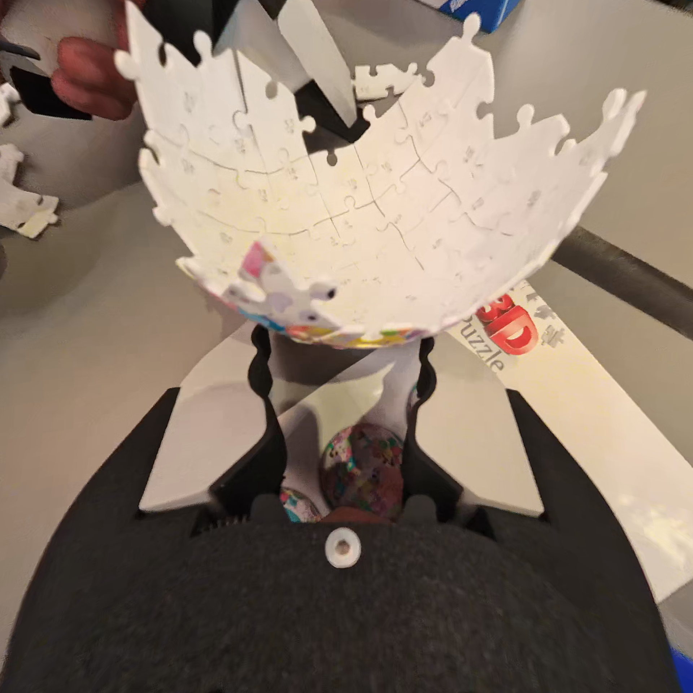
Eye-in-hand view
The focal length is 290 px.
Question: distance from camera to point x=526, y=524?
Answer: 2.2 in

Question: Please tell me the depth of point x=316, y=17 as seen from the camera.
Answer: 4.6 in

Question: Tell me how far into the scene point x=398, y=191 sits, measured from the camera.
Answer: 5.5 in

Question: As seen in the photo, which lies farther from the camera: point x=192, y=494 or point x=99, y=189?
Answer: Point x=99, y=189

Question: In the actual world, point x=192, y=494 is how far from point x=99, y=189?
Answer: 8.1 in

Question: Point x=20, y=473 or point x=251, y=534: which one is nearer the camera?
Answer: Point x=251, y=534

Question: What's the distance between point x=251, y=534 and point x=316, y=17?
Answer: 7.1 in

